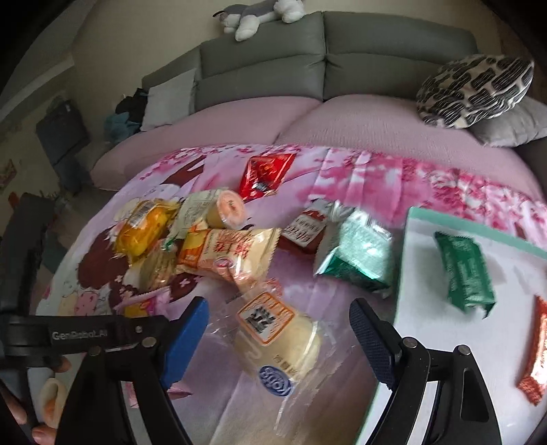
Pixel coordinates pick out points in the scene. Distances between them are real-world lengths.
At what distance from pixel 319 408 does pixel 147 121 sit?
4.928 feet

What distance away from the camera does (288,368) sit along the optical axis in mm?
93

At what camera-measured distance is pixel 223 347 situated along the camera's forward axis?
0.491 feet

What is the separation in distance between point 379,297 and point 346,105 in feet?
1.976

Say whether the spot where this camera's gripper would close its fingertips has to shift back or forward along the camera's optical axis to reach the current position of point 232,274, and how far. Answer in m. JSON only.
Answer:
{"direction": "forward", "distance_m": 0.033}

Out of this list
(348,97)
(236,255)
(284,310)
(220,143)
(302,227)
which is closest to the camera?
(284,310)

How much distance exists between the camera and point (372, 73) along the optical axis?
58.2 centimetres

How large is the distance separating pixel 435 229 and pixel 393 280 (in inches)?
3.27

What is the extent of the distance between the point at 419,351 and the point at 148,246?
29.4 cm

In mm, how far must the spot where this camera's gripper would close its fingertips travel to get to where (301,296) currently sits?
44

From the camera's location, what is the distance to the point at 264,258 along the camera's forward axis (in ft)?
0.578

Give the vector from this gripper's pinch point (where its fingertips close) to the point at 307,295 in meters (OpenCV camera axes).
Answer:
(0.024, 0.007, 0.038)

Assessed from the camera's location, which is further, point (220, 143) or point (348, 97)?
point (348, 97)

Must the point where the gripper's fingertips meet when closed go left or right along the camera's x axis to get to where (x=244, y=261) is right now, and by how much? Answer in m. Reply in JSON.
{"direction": "left", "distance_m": 0.028}

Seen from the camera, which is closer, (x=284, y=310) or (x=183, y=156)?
(x=284, y=310)

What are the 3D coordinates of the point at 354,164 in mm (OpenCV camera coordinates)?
(115, -115, 286)

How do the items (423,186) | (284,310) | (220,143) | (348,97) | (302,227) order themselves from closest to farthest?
(284,310) < (302,227) < (423,186) < (220,143) < (348,97)

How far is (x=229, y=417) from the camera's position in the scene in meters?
0.110

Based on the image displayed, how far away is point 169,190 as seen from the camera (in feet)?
1.042

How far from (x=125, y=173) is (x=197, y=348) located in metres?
1.020

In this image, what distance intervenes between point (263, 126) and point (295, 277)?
1.660 feet

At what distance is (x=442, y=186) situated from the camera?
22.5 cm

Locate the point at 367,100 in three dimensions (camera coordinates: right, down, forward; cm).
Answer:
(30.2, -47.6, 54.4)

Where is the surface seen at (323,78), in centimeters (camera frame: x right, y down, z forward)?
(20.4, -72.6, 71.2)

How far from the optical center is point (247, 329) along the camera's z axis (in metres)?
0.109

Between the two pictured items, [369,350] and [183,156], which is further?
[183,156]

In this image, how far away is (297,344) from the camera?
0.324 ft
